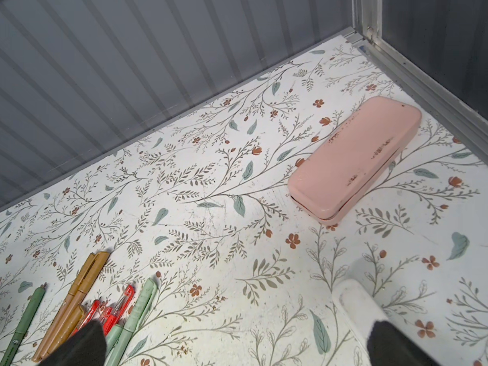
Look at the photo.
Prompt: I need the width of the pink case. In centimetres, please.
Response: 7

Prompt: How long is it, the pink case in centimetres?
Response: 17

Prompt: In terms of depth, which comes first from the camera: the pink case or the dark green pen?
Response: pink case

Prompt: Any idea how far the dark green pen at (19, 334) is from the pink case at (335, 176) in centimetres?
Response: 47

